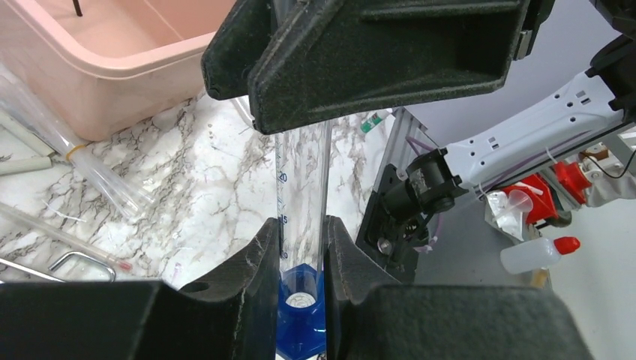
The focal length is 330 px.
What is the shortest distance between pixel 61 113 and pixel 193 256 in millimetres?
189

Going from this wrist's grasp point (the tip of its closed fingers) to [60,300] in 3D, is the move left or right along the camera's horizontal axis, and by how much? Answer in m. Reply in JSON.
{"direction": "left", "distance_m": 0.020}

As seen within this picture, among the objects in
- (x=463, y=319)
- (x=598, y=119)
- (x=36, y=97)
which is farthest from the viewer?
(x=598, y=119)

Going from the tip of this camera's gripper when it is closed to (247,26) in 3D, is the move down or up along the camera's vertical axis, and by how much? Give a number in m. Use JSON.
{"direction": "up", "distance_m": 0.067}

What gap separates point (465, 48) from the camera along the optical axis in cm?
10.3

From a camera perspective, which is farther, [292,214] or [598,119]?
[598,119]

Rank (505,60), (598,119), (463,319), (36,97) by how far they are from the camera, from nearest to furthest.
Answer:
(463,319)
(505,60)
(36,97)
(598,119)

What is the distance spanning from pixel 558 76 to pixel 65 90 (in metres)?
0.773

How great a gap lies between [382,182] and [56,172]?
0.472m

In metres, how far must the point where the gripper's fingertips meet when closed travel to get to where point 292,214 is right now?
0.032

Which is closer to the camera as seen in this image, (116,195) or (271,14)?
(271,14)

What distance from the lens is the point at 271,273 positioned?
0.273ft

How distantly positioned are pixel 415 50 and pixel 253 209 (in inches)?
14.11

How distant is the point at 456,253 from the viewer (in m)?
0.651

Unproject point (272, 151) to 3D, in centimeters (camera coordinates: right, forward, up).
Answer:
(-7.3, 49.1, 4.9)

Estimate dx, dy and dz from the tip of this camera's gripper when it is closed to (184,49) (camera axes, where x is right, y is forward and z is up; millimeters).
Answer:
(-113, 135, 137)

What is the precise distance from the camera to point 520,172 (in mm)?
702

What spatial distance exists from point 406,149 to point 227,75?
65.7 cm

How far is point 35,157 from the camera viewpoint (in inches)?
11.96

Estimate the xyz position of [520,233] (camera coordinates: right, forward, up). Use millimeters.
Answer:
(505, 814, -126)

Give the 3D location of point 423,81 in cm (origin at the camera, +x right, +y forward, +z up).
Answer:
(3.1, 9.9, 3.1)

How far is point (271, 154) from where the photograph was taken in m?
0.487

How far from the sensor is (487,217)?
794 millimetres

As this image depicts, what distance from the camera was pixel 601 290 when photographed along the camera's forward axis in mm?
1040

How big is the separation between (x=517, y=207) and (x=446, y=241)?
0.292 m

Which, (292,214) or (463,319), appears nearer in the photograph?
(463,319)

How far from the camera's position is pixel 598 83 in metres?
0.365
